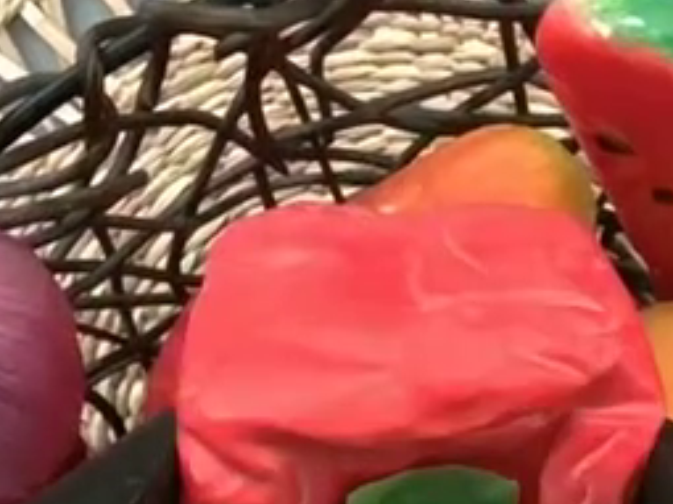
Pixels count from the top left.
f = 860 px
Input: Say the depth of pixel (352, 236).
a. 10.1 cm
b. 31.8 cm
c. 18.0 cm
d. 56.4 cm
Output: a
Input: What distance is the red pepper @ (410, 410) from the camera at?
a. 8.5 cm
b. 33.7 cm
c. 4.3 cm
d. 16.9 cm
Output: a
Input: what depth is pixel (368, 349) at
a. 4.4 cm
b. 8.9 cm
Output: b
Input: What is the distance between the red pepper @ (410, 410) and pixel (368, 349), measured point to point?
Output: 0.8 cm
Input: Please tell me the depth of pixel (331, 333) as seen from the camera.
a. 4.7 cm
b. 9.1 cm
Output: b
